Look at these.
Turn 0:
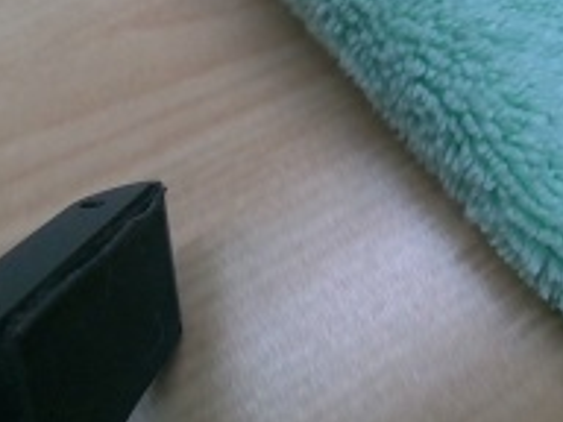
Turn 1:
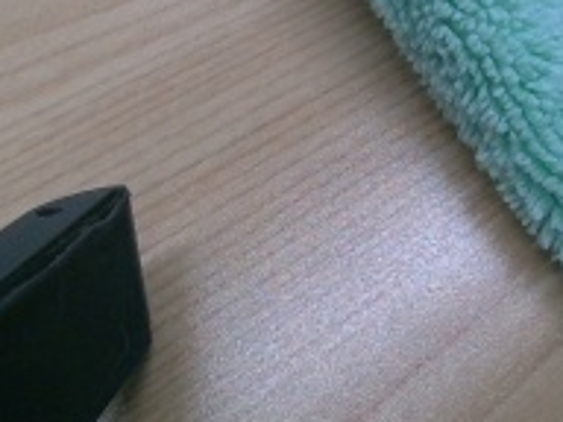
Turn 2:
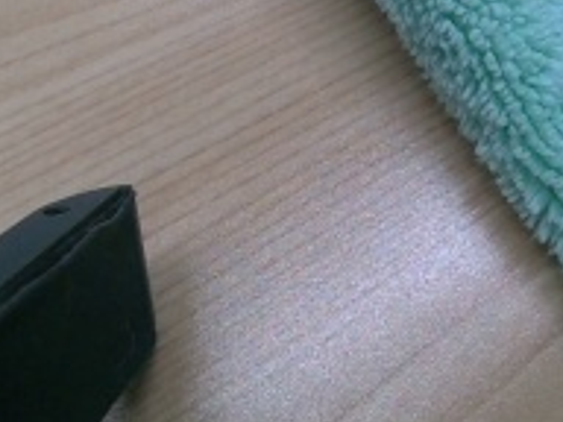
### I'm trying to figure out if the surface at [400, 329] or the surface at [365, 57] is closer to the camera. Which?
surface at [400, 329]

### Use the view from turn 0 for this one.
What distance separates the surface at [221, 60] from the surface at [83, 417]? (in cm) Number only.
7.0

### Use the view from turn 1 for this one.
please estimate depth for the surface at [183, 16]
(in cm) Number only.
12.6

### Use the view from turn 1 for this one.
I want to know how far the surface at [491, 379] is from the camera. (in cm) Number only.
8.9

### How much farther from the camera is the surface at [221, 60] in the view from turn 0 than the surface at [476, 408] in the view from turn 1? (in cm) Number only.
3.5

